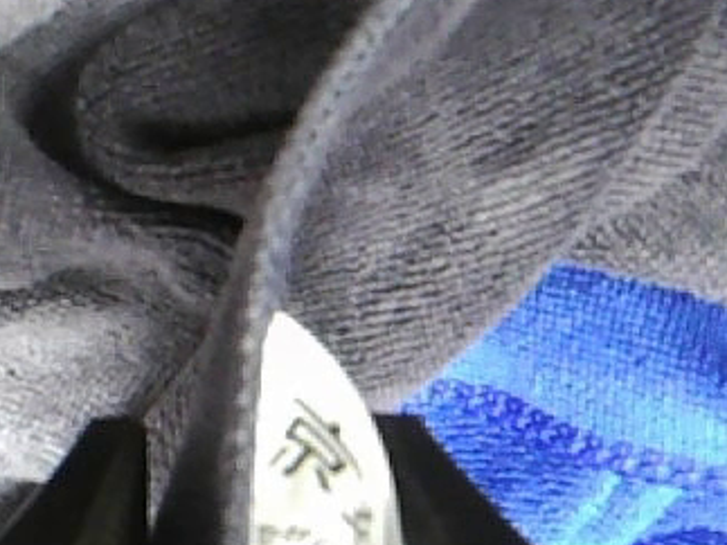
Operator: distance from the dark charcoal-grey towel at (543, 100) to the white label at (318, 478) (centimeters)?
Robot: About 6.0cm.
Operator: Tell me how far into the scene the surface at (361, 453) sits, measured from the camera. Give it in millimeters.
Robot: Approximately 101mm.
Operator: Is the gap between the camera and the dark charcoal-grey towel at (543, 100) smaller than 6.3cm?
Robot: no
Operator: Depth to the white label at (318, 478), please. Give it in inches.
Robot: It's about 3.9in away.
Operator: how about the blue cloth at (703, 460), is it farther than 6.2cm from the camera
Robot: yes
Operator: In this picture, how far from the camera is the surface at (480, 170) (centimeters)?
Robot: The depth is 14.0cm.
